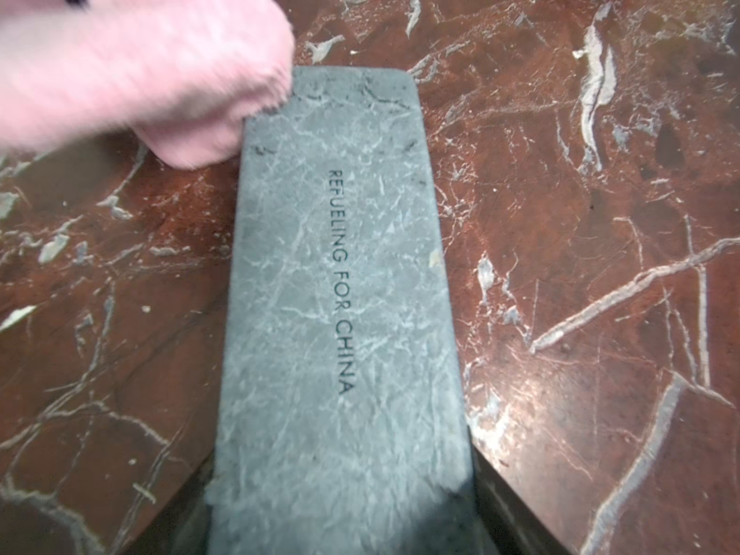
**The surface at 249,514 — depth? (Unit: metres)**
0.069 metres

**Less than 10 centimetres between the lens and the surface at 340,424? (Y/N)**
Y

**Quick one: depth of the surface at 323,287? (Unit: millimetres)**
89 millimetres

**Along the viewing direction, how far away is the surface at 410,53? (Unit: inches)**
7.0 inches

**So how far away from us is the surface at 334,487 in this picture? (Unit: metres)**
0.074 metres

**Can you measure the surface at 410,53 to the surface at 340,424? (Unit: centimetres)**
18.4 centimetres

